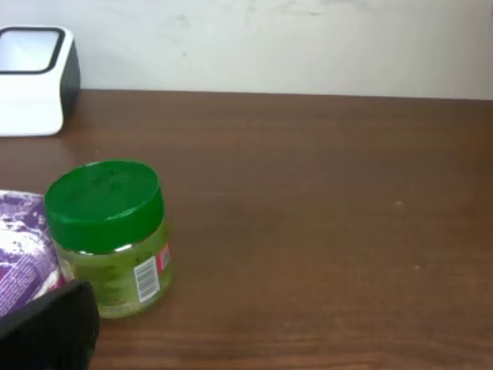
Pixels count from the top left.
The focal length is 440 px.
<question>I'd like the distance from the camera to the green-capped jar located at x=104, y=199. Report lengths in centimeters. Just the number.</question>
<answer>25.9</answer>
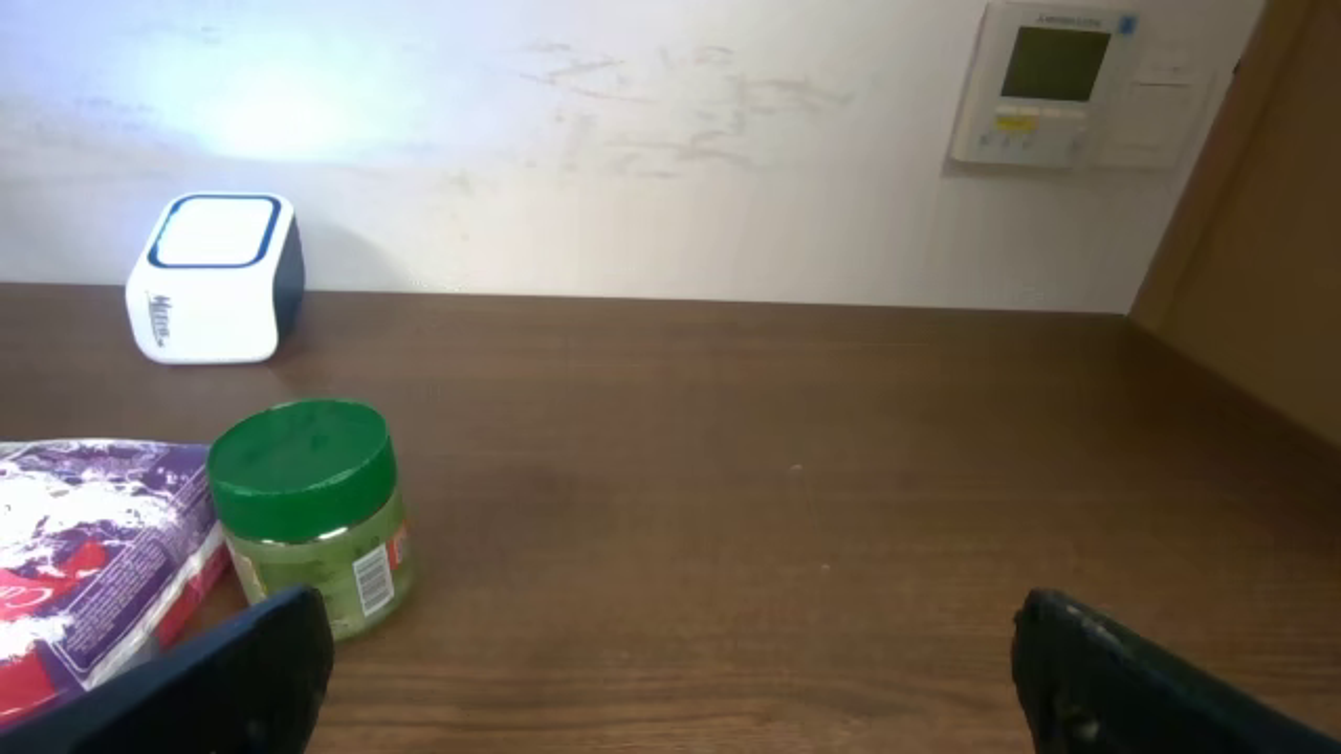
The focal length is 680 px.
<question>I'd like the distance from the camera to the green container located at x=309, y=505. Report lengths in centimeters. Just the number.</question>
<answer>24.7</answer>
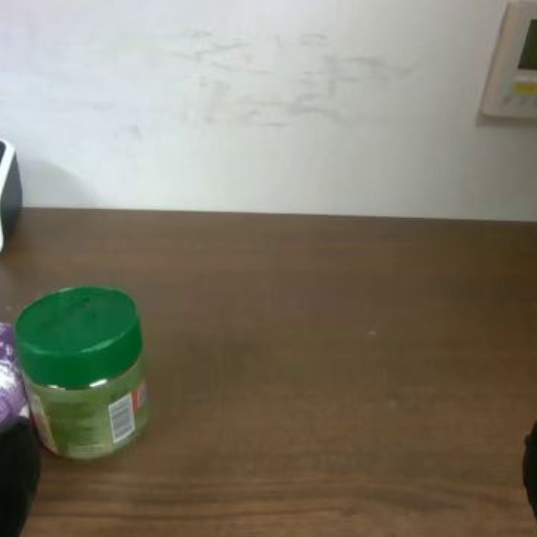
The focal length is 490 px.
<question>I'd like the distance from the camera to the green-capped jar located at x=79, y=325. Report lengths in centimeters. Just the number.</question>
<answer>26.5</answer>
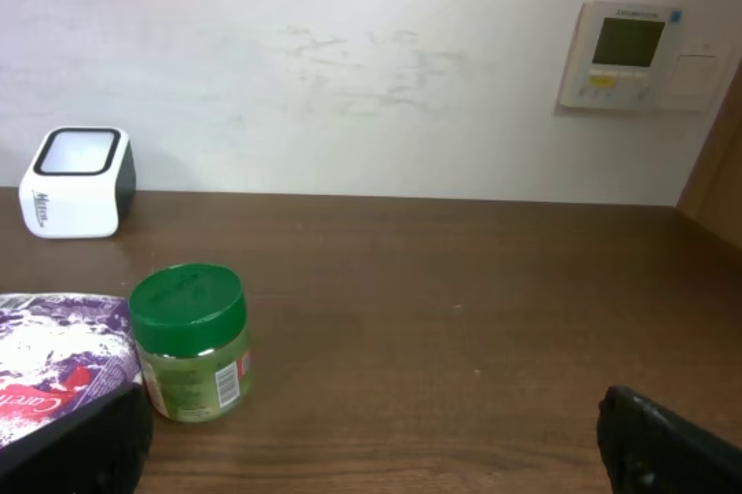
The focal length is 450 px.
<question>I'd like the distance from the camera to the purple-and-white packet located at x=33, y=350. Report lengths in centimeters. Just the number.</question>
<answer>24.9</answer>
